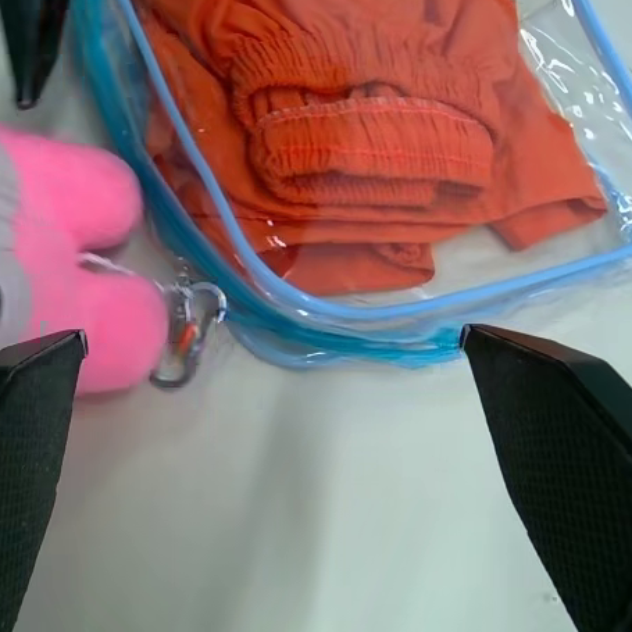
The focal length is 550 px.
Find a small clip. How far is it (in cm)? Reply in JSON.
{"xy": [189, 329], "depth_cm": 17.2}
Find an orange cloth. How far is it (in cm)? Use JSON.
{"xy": [368, 117], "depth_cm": 18.4}
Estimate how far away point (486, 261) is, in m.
0.193
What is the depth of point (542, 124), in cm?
21.2
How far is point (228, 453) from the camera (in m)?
0.159
